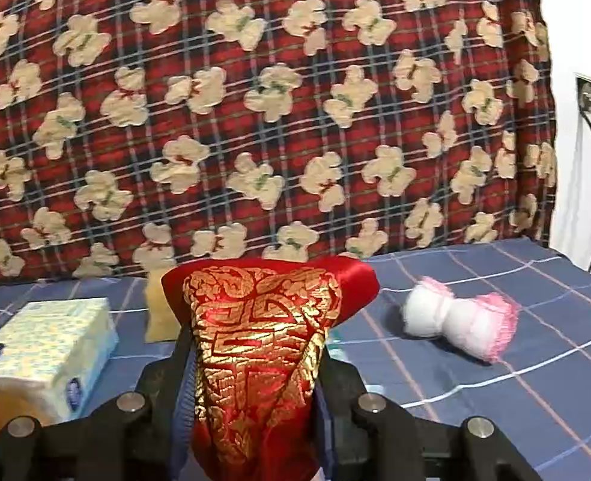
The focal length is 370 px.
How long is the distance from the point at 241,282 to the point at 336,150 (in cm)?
40.7

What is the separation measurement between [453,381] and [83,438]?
0.27 metres

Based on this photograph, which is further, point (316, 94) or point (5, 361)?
point (316, 94)

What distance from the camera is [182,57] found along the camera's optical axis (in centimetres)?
40.0

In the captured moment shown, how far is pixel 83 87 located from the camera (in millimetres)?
377

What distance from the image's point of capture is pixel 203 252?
1.631ft

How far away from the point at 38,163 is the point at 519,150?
2.408 feet

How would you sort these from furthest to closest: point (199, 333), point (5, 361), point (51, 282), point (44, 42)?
1. point (51, 282)
2. point (44, 42)
3. point (5, 361)
4. point (199, 333)

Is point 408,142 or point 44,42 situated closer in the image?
point 44,42

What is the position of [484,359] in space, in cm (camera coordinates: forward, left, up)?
(27.3, -16.3, -9.9)

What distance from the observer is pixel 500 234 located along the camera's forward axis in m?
0.57

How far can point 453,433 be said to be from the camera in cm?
7.3

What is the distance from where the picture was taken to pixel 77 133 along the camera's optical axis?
0.40 m

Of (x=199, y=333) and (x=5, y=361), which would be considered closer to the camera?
(x=199, y=333)

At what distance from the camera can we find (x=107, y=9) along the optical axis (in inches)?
13.80

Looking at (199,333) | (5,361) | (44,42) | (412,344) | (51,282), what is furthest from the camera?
(51,282)

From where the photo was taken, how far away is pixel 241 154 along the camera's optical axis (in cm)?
46.1

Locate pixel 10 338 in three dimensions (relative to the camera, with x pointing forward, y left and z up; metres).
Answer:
(0.223, 0.225, -0.081)

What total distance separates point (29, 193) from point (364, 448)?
0.51m

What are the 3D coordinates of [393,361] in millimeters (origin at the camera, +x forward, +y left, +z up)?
(297, -85, -103)

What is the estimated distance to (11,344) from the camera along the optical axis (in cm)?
21.5

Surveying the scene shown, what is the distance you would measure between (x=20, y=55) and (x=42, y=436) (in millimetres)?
503

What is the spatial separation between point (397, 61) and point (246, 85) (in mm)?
216
